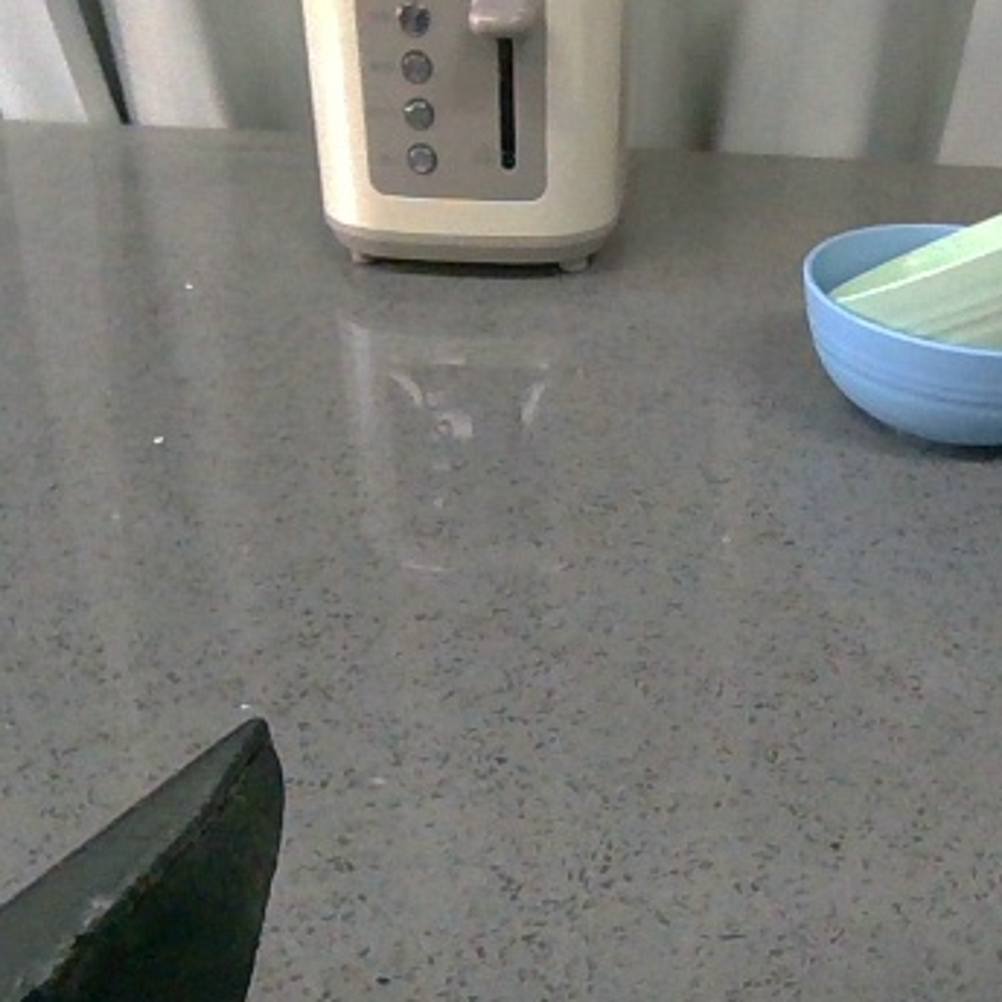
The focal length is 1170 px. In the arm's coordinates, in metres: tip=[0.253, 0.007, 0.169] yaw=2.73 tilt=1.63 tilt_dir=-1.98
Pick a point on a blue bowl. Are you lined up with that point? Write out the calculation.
Blue bowl: at (953, 394)
Going straight down, the gripper lands: below the image
Error right in the image ≈ 0.104 m
Error up in the image ≈ 0.312 m
Image right, in the arm's axes = (cos(yaw), sin(yaw)) = (cos(2.73), sin(2.73)) = (-0.916, 0.400)
Image up, in the arm's axes = (-sin(yaw), cos(yaw)) = (-0.400, -0.916)
Move = error right × image right + error up × image up = 0.104 × (-0.916, 0.400) + 0.312 × (-0.400, -0.916) = (-0.220, -0.244) m
Goal = tip + move = (0.253, 0.007) + (-0.220, -0.244) = (0.033, -0.237) m
Length of the move = √((-0.220)² + (-0.244)²) = 0.329 m
Lined up (within 0.02 m)? 0.329 ≥ 0.02, so no
